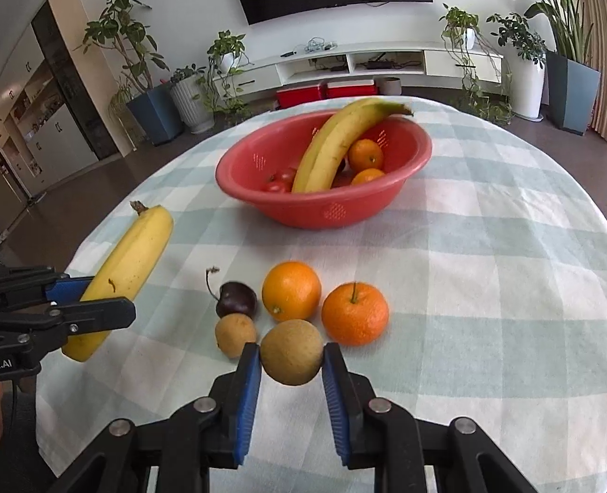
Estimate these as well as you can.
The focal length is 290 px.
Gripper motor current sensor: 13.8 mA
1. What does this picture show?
Two robot grippers hold a brown round fruit and a banana over a table with a checked cloth, a red bowl and other fruit.
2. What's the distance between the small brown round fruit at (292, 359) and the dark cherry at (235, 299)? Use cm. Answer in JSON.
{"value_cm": 9.4}
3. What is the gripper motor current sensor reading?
The gripper motor current sensor reads 13.8 mA.
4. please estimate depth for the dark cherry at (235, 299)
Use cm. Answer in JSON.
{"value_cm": 18.8}
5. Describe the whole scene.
A table with a pale green and white checked cloth holds a red plastic bowl of fruit, with two orange citrus fruits, a dark cherry and a small brown round fruit in front of it. One black gripper holds another brown round fruit in the foreground, and a second gripper on the left holds a banana. Behind the table are a white TV shelf and several potted plants.
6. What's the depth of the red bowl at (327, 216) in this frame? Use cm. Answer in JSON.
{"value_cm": 21.8}
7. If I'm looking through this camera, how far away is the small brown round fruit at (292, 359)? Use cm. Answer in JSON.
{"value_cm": 10.4}
